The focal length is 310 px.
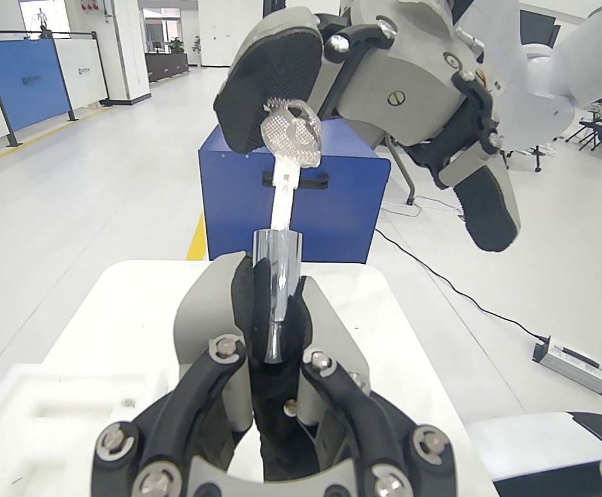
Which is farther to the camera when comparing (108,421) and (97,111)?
(97,111)

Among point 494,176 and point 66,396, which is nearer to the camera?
point 494,176

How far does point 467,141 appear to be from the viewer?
161 millimetres

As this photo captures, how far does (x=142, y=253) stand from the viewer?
5.530ft

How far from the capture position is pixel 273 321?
0.107 meters

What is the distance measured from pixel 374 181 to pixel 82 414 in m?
0.659

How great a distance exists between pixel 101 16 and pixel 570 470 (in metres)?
6.617

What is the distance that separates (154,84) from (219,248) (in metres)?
7.193

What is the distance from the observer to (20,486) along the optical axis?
24.3cm

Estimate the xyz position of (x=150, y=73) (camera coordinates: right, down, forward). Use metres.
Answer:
(-3.018, -3.525, 6.198)

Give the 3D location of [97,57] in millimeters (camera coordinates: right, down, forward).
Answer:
(-3244, -3073, 4804)

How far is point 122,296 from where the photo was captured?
0.550 m

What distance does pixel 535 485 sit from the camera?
1.847 feet

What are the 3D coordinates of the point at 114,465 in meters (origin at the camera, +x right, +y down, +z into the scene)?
(-0.039, 0.045, 0.055)

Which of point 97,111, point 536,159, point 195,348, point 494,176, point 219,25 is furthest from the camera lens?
point 219,25

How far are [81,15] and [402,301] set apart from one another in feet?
19.953

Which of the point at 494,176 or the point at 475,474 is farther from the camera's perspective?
the point at 475,474

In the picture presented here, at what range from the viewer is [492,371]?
126.0 cm

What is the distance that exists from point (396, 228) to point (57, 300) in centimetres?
209.7

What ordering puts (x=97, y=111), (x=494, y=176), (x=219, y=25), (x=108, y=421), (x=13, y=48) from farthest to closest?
1. (x=219, y=25)
2. (x=97, y=111)
3. (x=13, y=48)
4. (x=108, y=421)
5. (x=494, y=176)

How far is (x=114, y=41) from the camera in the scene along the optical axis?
4.735 meters

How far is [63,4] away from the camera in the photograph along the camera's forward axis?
4331 mm

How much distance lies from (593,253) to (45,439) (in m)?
3.105
